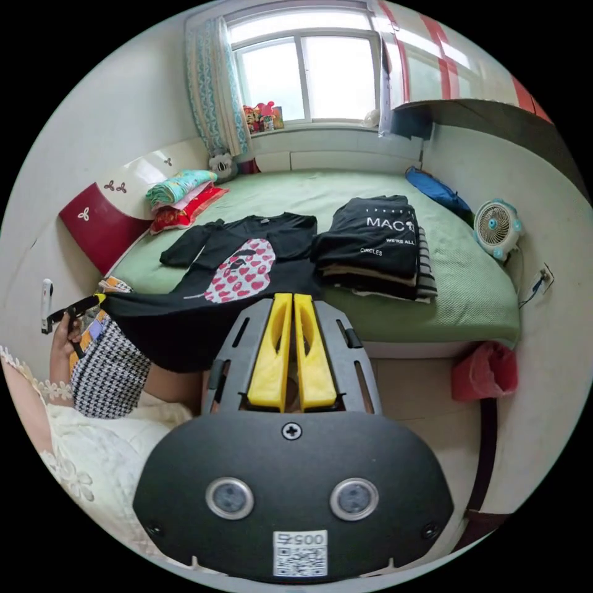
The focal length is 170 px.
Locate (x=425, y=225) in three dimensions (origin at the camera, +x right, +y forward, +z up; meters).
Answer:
(0.559, 0.592, 0.331)

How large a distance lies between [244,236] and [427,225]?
31.02 inches

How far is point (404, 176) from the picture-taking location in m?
1.104

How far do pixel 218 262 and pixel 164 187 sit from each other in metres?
0.777

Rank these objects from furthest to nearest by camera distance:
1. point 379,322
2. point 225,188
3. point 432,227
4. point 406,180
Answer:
point 225,188, point 406,180, point 432,227, point 379,322

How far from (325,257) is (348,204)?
0.861 feet

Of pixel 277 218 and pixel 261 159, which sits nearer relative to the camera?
pixel 277 218

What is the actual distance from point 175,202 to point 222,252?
0.637 m

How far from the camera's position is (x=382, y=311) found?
0.400m

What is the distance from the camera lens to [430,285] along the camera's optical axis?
1.193 feet

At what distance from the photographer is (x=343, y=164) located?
1.253 m

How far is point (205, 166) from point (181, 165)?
312mm

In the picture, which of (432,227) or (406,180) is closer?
(432,227)

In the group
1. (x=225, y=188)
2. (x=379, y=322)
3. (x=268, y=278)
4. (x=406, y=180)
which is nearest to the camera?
(x=379, y=322)

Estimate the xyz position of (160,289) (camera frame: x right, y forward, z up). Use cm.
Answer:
(-54.0, 55.4, 4.5)

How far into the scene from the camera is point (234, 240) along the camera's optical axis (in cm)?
63.3

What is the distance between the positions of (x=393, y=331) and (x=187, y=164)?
1.854 meters

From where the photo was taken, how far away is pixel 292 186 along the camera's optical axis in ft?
3.313

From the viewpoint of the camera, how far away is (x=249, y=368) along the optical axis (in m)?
0.069

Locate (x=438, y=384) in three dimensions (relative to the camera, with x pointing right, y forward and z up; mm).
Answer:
(654, 586, -389)

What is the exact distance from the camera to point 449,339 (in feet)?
1.234

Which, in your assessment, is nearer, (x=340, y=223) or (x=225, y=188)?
(x=340, y=223)

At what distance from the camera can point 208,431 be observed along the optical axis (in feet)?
0.138
